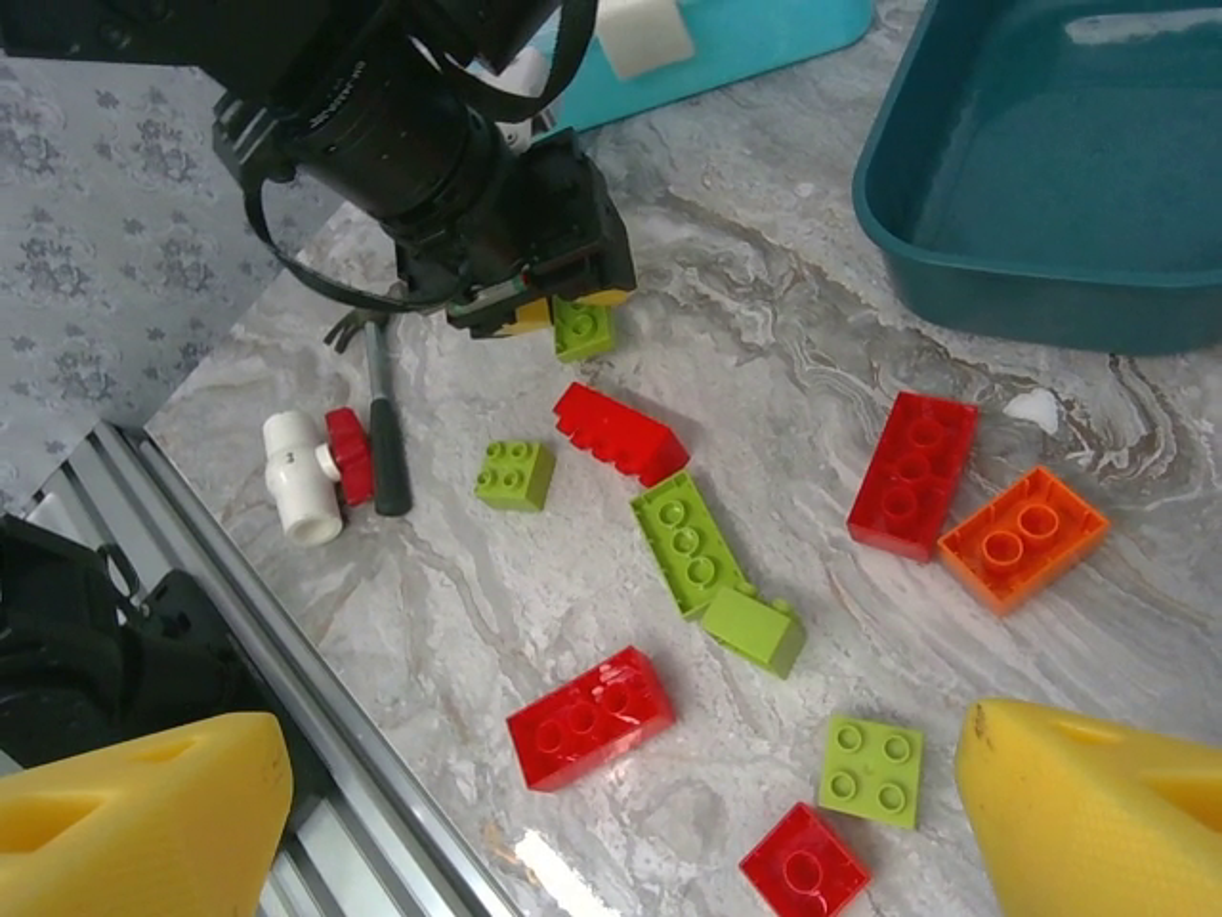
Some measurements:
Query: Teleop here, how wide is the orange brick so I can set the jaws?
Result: about 33 millimetres
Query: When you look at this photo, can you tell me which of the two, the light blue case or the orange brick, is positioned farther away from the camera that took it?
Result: the light blue case
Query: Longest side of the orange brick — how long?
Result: about 51 millimetres
